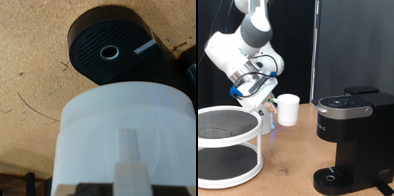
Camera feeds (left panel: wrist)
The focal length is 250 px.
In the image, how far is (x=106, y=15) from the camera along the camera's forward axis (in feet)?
1.045

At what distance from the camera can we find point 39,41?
1.205ft

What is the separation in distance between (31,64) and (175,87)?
0.227 m

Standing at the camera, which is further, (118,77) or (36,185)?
(36,185)

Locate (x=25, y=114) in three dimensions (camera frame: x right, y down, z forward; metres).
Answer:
(-0.149, 0.035, 0.521)

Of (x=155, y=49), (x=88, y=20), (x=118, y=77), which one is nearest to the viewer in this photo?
(x=88, y=20)

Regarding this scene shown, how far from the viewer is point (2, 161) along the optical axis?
69.4cm

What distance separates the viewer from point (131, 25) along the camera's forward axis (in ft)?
1.062

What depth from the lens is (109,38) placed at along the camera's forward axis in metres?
0.339

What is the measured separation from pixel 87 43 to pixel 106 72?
0.232ft

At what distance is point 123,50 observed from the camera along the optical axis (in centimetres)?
36.0

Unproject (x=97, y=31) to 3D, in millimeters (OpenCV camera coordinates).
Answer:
(-1, -87, 326)

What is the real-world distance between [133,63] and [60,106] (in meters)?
0.196

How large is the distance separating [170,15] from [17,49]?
228 millimetres

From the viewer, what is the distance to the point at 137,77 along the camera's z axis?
378 mm

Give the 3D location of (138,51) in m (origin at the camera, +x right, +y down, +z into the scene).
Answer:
(0.060, -0.068, 0.366)

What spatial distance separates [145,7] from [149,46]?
0.052 metres

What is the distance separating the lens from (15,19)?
1.090 feet

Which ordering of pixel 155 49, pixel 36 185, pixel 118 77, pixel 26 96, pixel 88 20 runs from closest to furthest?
pixel 88 20 < pixel 155 49 < pixel 118 77 < pixel 26 96 < pixel 36 185

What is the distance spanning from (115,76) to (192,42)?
0.138m

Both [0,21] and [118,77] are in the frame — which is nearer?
[0,21]

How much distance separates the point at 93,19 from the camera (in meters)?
0.320

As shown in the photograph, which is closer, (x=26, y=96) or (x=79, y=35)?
(x=79, y=35)
